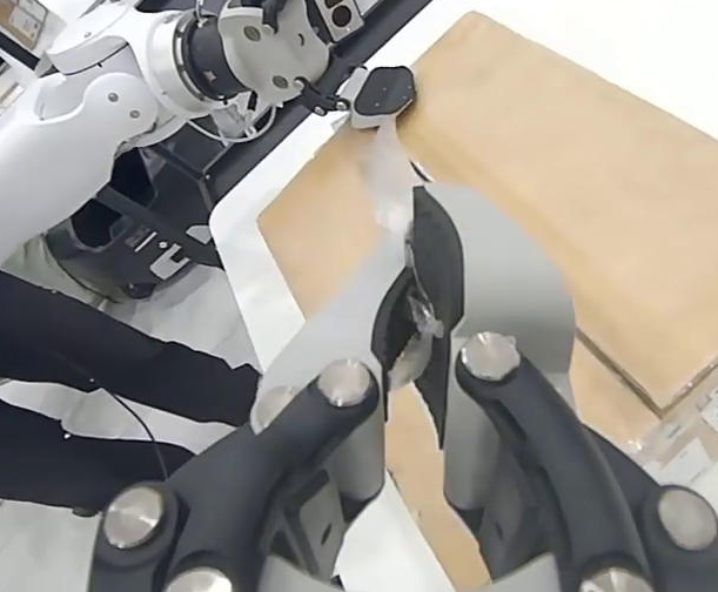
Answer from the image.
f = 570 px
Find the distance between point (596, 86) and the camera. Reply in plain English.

30.9 centimetres or so.

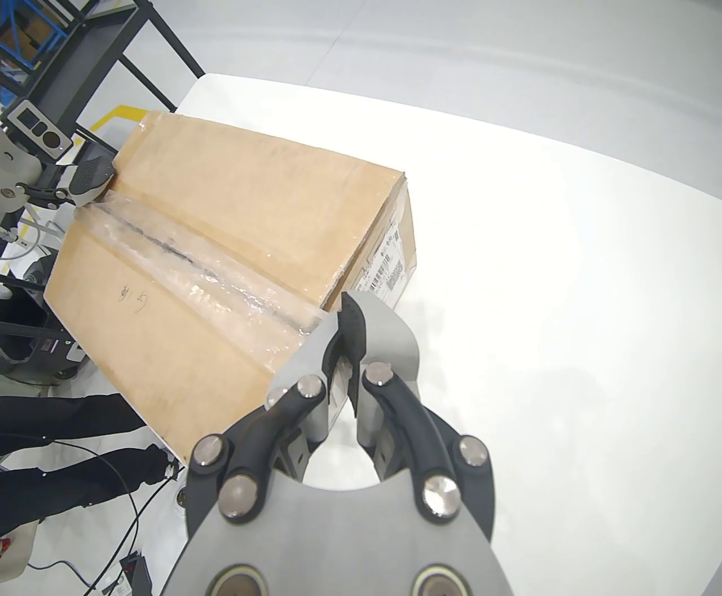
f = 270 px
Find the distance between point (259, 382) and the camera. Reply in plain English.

17.0 centimetres or so.

